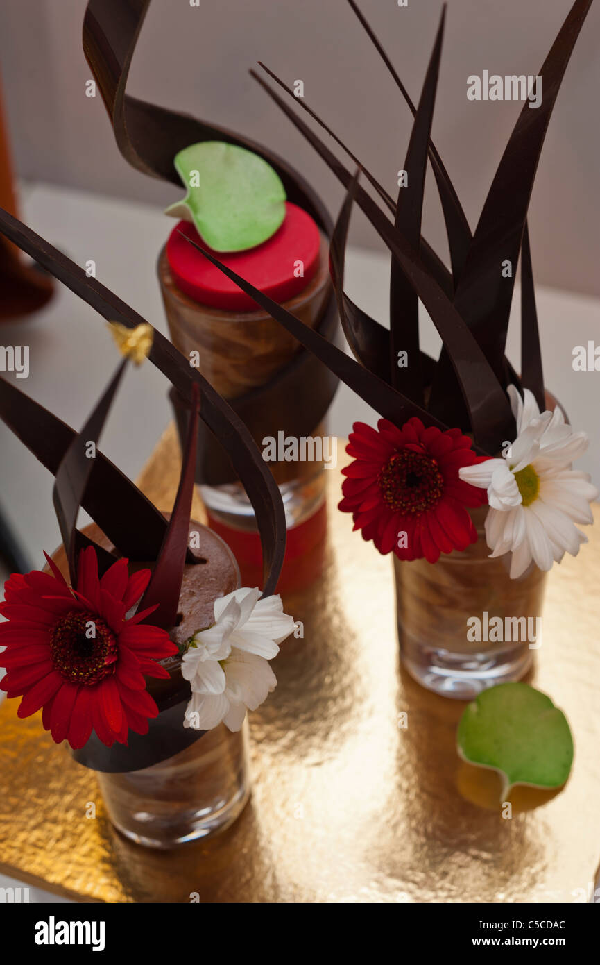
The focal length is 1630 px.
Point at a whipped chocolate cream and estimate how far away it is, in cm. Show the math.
Location: (194, 579)
Edge pixels: (61, 546), (234, 589)
Span in the image = sqrt((234 - 61)^2 + (589 - 546)^2) = 178 px
Actual span ≈ 6.2 cm
Distance = focal length * actual span / span in the image = 1630 * 6.2 / 178 = 56.8 cm
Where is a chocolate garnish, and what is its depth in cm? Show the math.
Location: (413, 237)
Edge pixels: (407, 393), (442, 9)
Span in the image = sqrt((442 - 407)^2 + (393 - 9)^2) = 386 px
Actual span ≈ 13.1 cm
Distance = focal length * actual span / span in the image = 1630 * 13.1 / 386 = 55.3 cm
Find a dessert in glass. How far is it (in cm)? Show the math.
Location: (254, 358)
Edge pixels: (242, 251), (256, 569)
Span in the image = sqrt((256 - 242)^2 + (569 - 251)^2) = 318 px
Actual span ≈ 13.0 cm
Distance = focal length * actual span / span in the image = 1630 * 13.0 / 318 = 66.6 cm
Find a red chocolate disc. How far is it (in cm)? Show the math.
Location: (248, 264)
Edge pixels: (173, 275), (318, 252)
Span in the image = sqrt((318 - 173)^2 + (275 - 252)^2) = 147 px
Actual span ≈ 6.0 cm
Distance = focal length * actual span / span in the image = 1630 * 6.0 / 147 = 66.5 cm
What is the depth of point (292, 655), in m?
0.701
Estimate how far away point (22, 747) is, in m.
0.673
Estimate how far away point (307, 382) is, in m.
0.677
